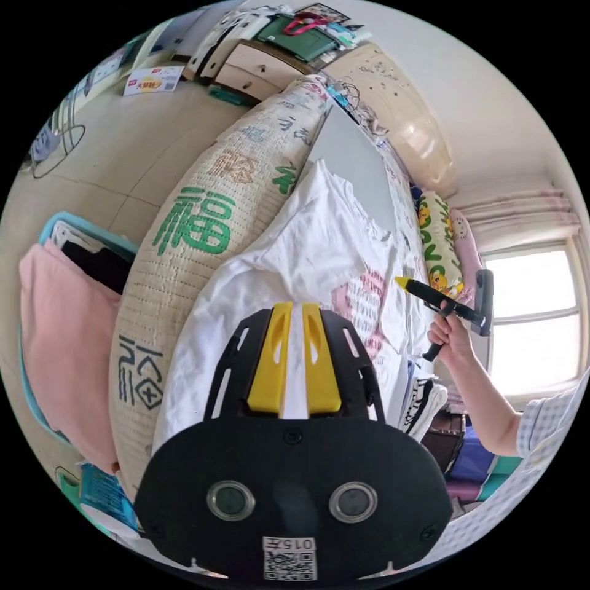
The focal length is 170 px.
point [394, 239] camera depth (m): 0.644
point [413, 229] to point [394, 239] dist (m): 0.669
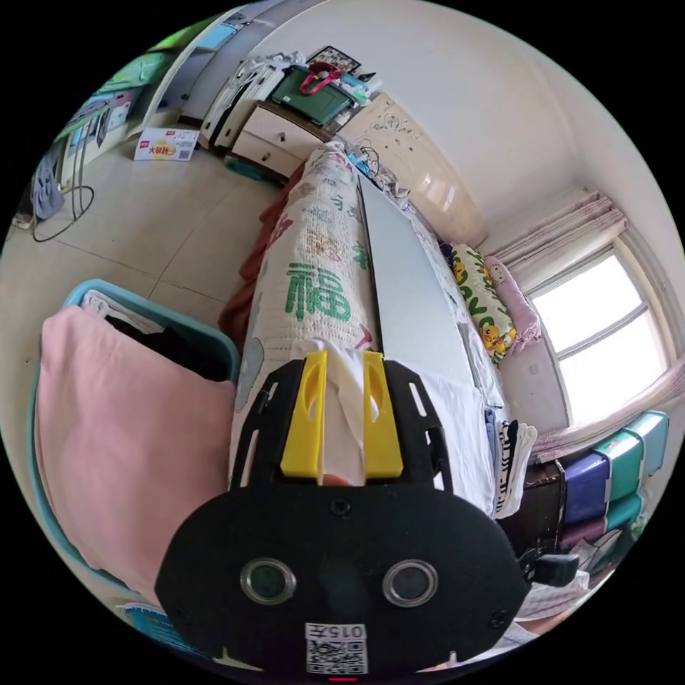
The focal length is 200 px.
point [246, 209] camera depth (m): 0.970
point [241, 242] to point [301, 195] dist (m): 0.566
